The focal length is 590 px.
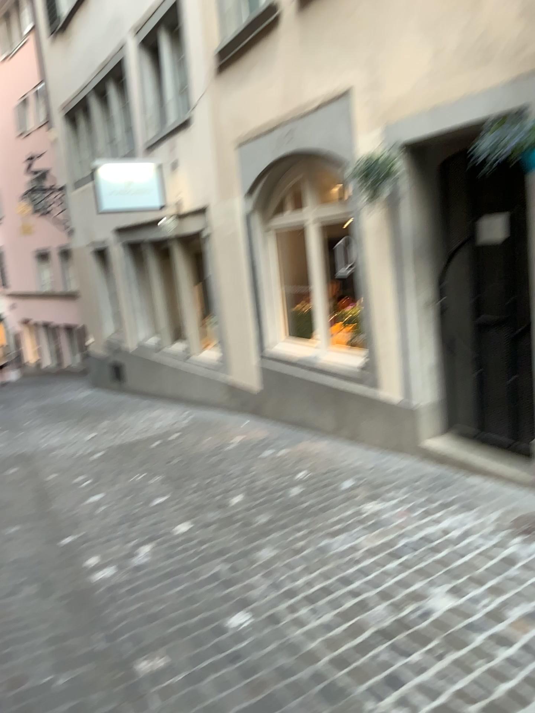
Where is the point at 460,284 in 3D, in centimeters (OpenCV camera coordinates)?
(128, -47, 395)

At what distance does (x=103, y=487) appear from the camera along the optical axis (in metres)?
4.75

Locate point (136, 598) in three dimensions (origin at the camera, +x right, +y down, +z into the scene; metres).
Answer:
(-0.66, 1.21, 2.94)

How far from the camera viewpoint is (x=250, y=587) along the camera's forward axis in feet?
9.35

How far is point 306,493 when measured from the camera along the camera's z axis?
3.91 m

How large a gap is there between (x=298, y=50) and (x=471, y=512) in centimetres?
348

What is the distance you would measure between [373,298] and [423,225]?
2.23 feet

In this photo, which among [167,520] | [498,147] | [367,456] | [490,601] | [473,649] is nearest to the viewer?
[473,649]

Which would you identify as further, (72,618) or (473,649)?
(72,618)

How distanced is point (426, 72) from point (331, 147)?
1.16m

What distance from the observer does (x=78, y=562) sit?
3.45m

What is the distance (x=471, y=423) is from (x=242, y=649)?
2.39 meters

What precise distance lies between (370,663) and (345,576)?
0.62 metres

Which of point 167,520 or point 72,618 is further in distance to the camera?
point 167,520

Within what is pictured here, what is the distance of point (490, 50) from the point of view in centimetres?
310

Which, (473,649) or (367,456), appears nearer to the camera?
(473,649)

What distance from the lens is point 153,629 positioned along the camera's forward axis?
104 inches

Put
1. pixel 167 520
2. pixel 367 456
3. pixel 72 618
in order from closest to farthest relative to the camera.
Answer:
pixel 72 618
pixel 167 520
pixel 367 456

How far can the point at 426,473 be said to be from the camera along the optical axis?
383 cm

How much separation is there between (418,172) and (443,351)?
123 cm

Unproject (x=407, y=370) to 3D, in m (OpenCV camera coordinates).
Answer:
(0.98, 0.11, 4.19)

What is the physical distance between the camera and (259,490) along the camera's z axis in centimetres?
413

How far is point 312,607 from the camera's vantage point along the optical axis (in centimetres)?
259
